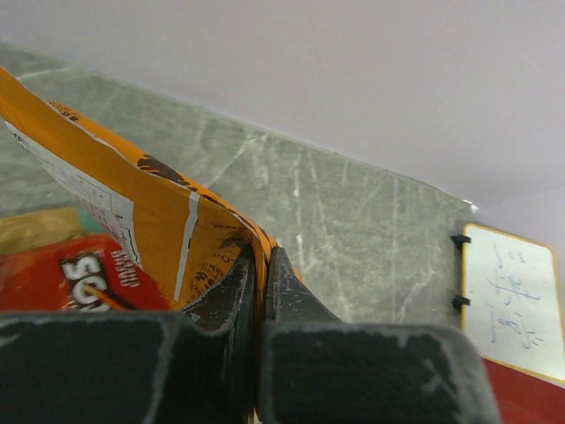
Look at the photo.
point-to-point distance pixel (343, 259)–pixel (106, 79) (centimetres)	42
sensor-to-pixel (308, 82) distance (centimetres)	44
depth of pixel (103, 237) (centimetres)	31
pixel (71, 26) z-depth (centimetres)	34
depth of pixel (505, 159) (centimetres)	67
